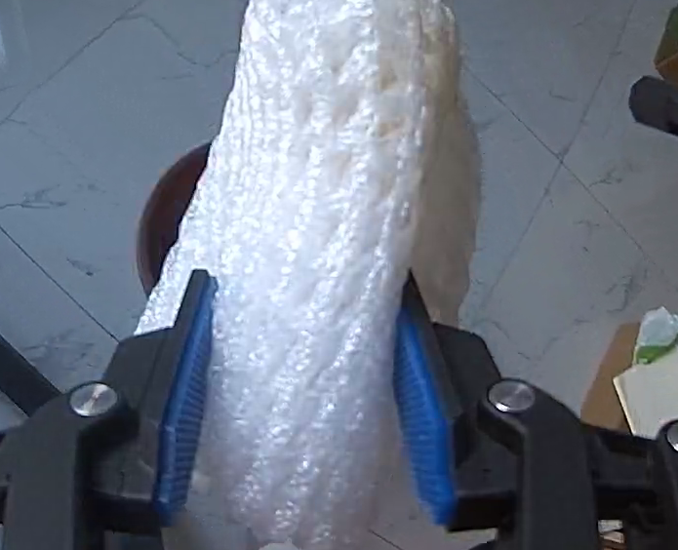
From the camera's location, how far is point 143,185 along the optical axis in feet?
2.849

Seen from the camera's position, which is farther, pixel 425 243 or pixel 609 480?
pixel 425 243

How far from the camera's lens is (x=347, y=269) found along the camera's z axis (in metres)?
0.112

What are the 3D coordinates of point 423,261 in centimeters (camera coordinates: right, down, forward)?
(1.7, -0.2, 12.4)

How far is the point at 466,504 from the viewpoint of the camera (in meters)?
0.077

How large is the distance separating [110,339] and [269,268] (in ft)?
2.577

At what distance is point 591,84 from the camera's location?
48.88 inches

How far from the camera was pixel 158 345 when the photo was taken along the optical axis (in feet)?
0.326

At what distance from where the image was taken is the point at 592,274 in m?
1.162

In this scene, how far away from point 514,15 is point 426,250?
1249 mm

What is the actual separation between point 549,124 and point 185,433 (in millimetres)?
1223

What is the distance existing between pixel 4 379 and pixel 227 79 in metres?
0.587

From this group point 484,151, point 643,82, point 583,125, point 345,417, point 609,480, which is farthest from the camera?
point 583,125

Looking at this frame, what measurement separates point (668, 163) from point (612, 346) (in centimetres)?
51.1

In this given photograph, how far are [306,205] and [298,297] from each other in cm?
1.8

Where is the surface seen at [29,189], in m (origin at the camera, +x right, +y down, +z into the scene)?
(-0.458, -0.110, 0.803)

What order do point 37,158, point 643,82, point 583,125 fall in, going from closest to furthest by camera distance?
point 643,82 → point 37,158 → point 583,125

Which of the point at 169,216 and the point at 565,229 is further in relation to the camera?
the point at 565,229

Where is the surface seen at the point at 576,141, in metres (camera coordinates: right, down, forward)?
(0.511, -0.264, 1.194)

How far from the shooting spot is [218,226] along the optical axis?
4.88 inches

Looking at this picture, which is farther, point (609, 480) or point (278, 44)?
point (278, 44)

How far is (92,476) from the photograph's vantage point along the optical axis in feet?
0.240

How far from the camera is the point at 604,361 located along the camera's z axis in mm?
1131
